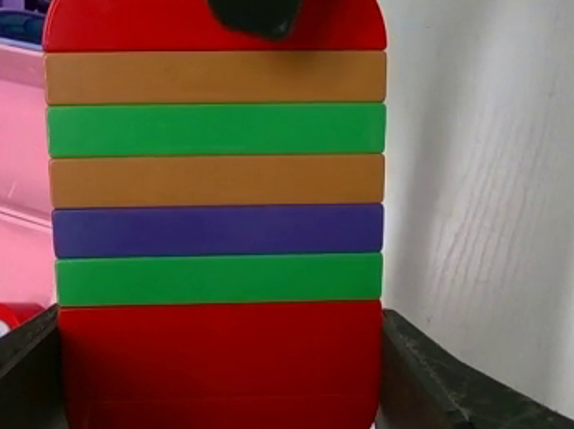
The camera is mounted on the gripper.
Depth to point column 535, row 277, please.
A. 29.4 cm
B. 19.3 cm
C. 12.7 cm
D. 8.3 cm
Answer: A
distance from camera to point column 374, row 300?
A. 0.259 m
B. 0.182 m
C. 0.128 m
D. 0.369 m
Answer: C
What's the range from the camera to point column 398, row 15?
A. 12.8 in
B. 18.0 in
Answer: A
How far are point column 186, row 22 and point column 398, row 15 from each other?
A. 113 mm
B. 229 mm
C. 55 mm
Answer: B
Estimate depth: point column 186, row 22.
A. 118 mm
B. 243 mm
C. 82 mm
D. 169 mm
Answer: A
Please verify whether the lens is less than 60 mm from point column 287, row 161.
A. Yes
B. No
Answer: B
